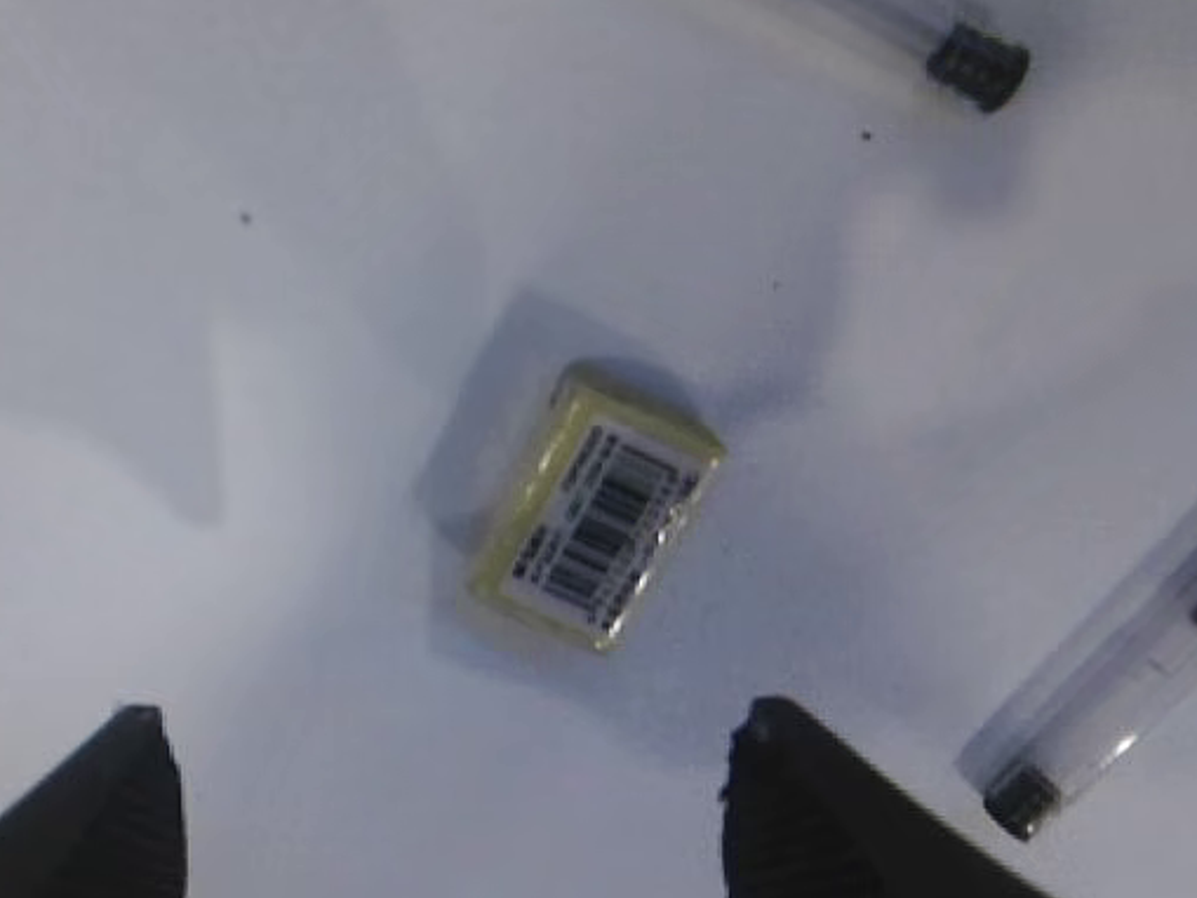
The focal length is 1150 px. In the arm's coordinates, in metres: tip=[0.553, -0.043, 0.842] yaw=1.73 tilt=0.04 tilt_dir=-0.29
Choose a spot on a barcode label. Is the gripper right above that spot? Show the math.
Barcode label: pixel (598, 534)
Where the gripper would land: (449, 536)
Error right in the picture ≈ 0.019 m
Error up in the picture ≈ 0.006 m
Picture right, in the arm's axes = (cos(yaw), sin(yaw)) = (cos(1.73), sin(1.73)) = (-0.159, 0.987)
Picture up, in the arm's axes = (-sin(yaw), cos(yaw)) = (-0.987, -0.159)
Move = error right × picture right + error up × picture up = 0.019 × (-0.159, 0.987) + 0.006 × (-0.987, -0.159) = (-0.009, 0.018) m
Target = tip + move = (0.553, -0.043) + (-0.009, 0.018) = (0.544, -0.025) m
Length of the move = √((-0.009)² + 0.018²) = 0.02012 m
Lined up (within 0.02 m)? 0.02012 ≥ 0.02, so no
